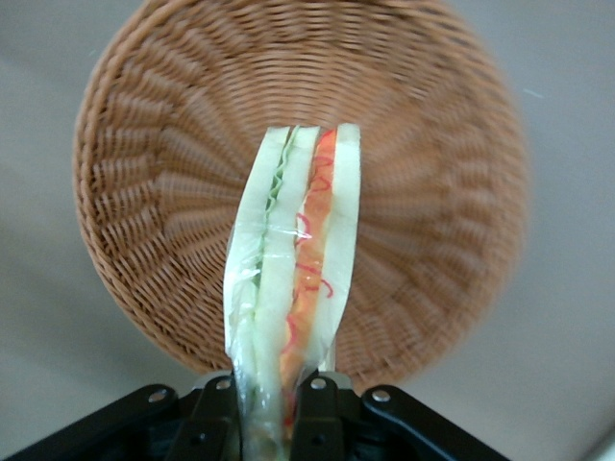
### What distance is the surface at (564, 109) from the camera at? (in cm) Tell me briefly.
The surface at (564, 109) sits 25.5 cm from the camera.

### Report the depth value at the surface at (325, 268). (in cm) Tell me briefly.
The surface at (325, 268) has a depth from the camera of 13.5 cm.

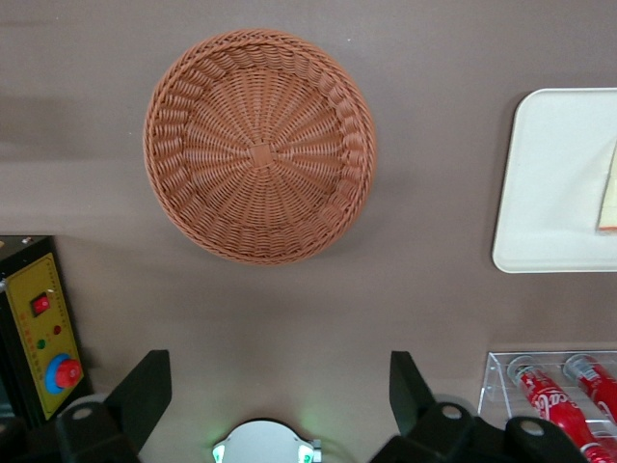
### What distance is the tray located at (550, 183) from the camera at? (in cm) Tell me briefly.
The tray located at (550, 183) sits 53.4 cm from the camera.

### Report the depth value at the yellow control box located at (44, 328). (in cm) Tell me briefly.
The yellow control box located at (44, 328) has a depth from the camera of 53.7 cm.

